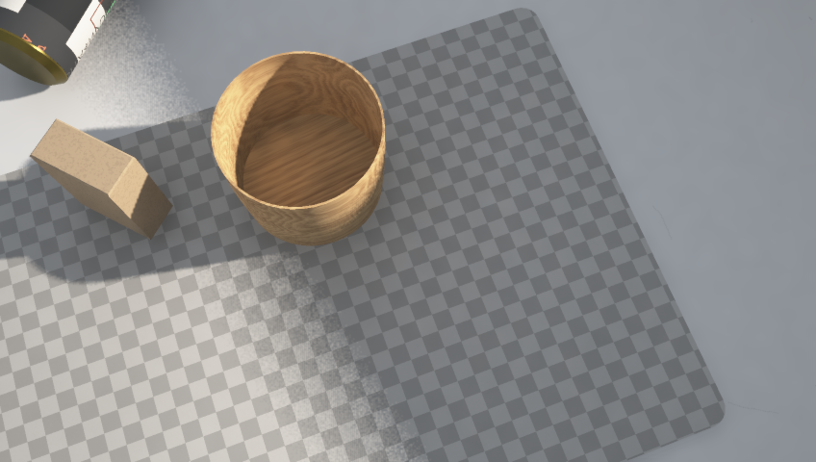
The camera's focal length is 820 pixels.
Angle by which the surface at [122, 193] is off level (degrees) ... 90
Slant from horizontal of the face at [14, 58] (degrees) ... 90
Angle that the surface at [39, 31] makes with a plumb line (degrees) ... 50
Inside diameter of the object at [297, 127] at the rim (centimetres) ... 8.0
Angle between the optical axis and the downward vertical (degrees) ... 18
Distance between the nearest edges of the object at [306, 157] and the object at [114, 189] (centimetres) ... 3.6
